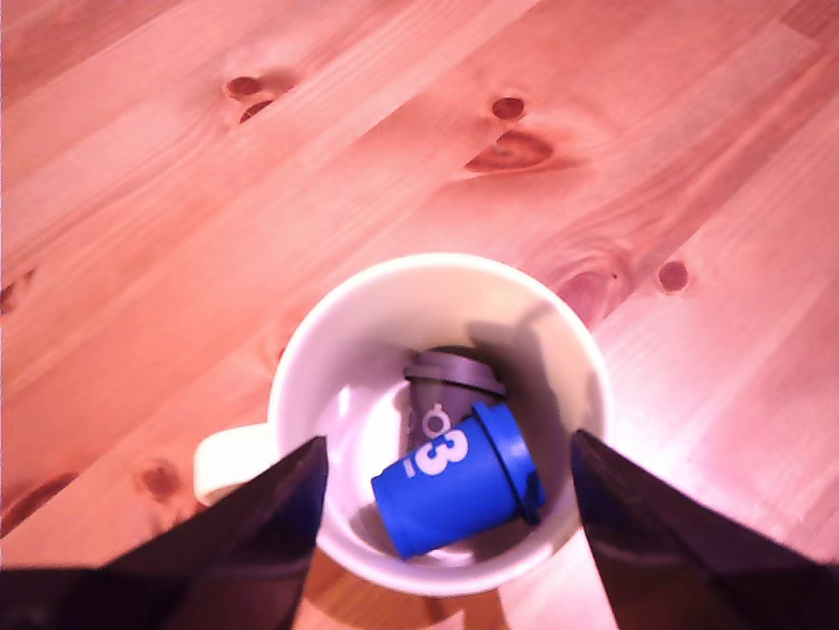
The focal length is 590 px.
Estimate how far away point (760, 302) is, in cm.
23.3
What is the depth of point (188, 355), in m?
0.24
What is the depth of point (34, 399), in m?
0.23
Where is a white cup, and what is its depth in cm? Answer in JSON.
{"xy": [338, 387], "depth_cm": 18.1}
